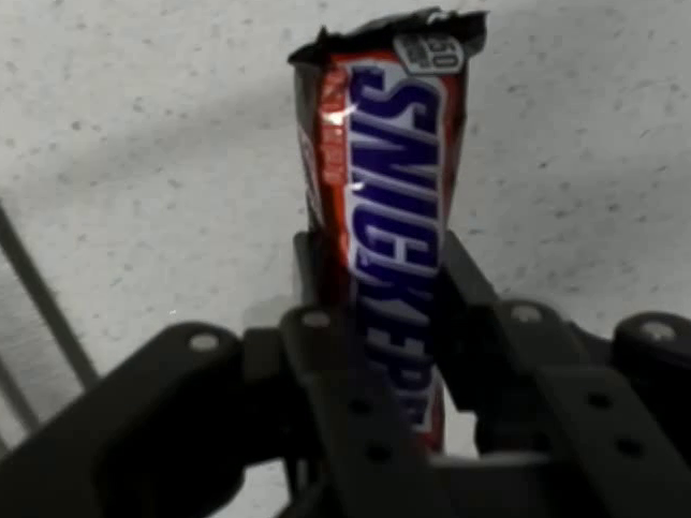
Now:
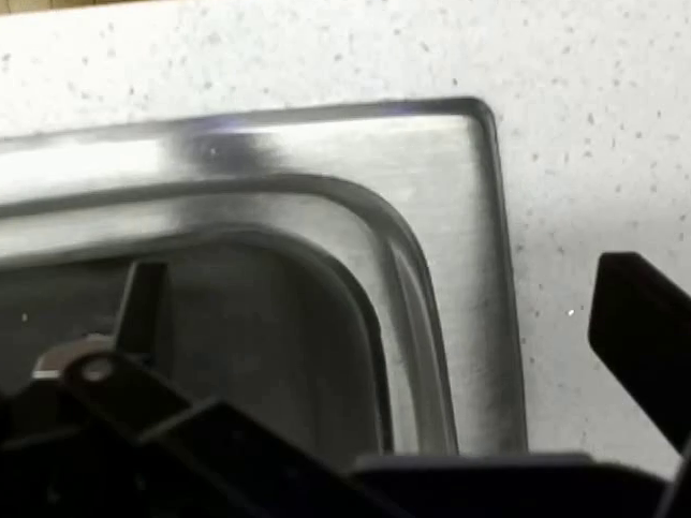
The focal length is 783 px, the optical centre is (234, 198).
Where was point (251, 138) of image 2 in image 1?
out of view
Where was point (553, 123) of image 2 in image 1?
out of view
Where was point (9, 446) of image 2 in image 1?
on the gripper
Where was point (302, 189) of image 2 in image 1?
out of view
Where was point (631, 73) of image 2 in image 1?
out of view
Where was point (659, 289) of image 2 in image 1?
on the gripper
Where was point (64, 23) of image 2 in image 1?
out of view
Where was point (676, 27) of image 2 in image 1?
out of view
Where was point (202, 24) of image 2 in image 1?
out of view
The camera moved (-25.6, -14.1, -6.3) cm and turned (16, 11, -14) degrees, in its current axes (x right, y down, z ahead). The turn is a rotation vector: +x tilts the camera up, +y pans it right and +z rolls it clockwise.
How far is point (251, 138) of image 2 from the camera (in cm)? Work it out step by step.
Match in image 1: out of view, so can't triangulate
Depth ≈ 26.4 cm
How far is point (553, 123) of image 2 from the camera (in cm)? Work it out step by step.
Match in image 1: out of view, so can't triangulate
Depth ≈ 27.9 cm
